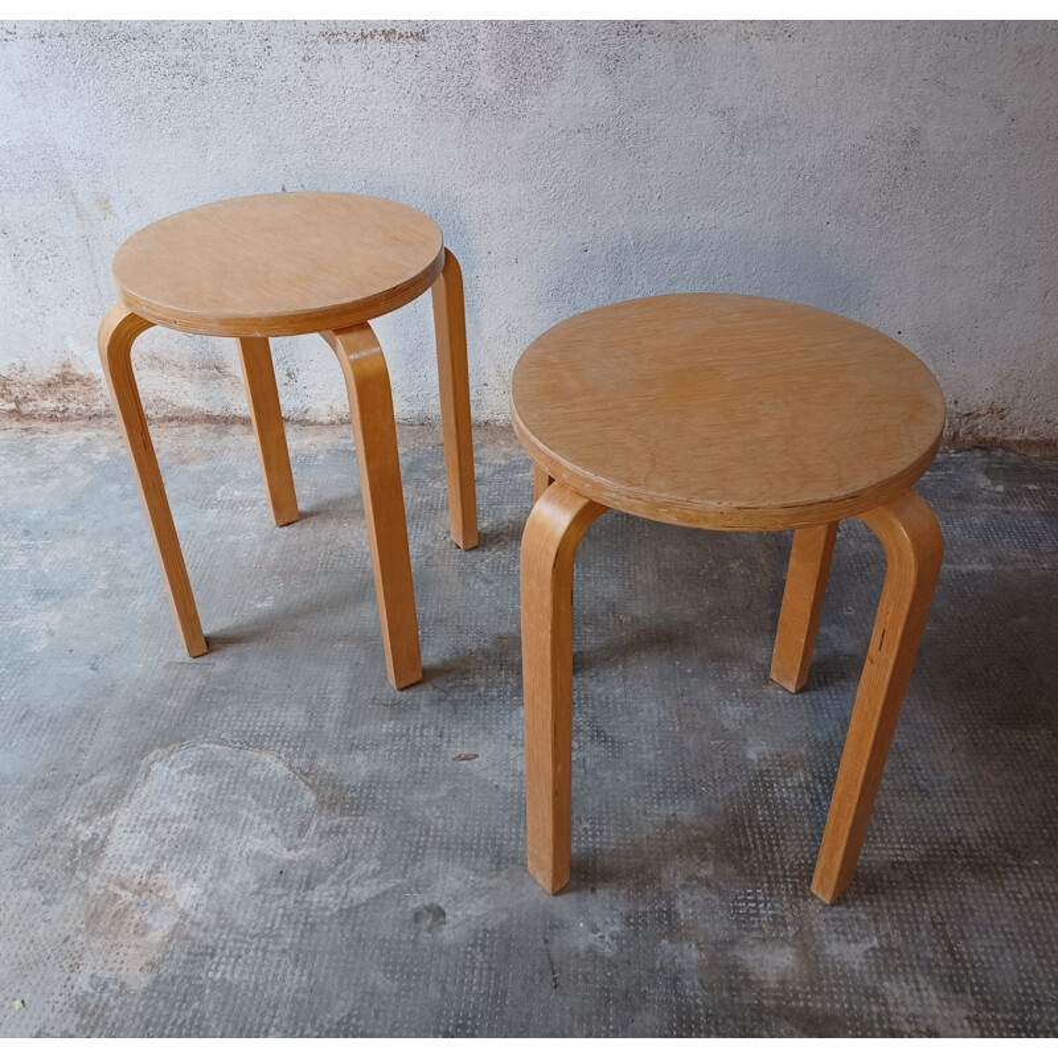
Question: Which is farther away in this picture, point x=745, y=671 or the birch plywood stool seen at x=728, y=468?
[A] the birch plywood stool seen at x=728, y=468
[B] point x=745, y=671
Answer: [B]

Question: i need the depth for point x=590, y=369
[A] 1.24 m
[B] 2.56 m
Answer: [A]

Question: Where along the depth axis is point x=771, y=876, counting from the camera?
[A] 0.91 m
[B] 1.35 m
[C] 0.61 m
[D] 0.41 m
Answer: [B]

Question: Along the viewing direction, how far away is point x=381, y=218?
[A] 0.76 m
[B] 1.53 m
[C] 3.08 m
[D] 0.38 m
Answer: [B]

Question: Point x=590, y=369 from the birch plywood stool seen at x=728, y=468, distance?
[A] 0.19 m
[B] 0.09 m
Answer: [A]

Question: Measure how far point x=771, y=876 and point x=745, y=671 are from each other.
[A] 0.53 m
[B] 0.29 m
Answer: [B]

